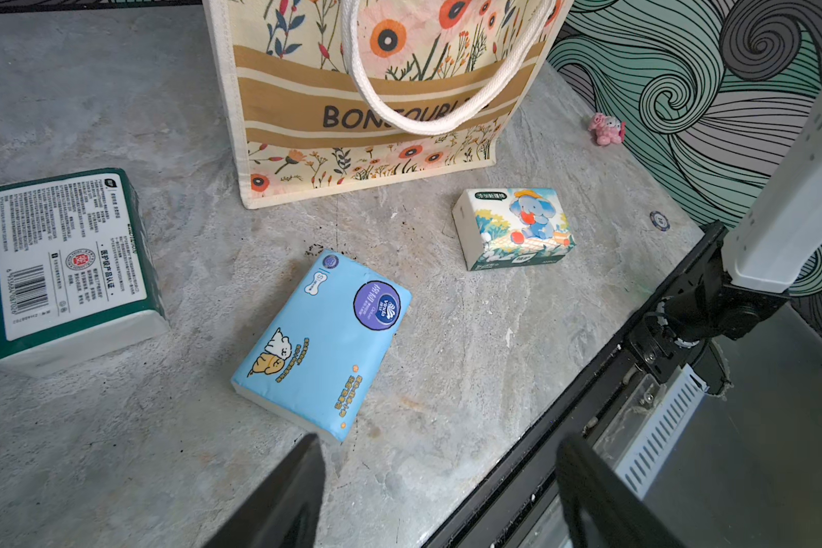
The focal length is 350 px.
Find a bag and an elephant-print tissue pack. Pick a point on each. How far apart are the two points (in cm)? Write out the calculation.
Bag: at (383, 39), depth ≈ 27.5 cm
Elephant-print tissue pack: at (514, 231), depth ≈ 42.8 cm
Offset in the image plane ≈ 19.3 cm
Depth offset = 42.8 − 27.5 = 15.3 cm
Distance = √(offset in the image plane² + depth offset²) = √(19.3² + 15.3²) = 24.6 cm
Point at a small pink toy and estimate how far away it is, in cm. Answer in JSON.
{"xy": [607, 128], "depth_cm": 66.7}
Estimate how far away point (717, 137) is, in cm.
66.7
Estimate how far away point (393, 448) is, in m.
0.334
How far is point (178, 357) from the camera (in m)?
0.312
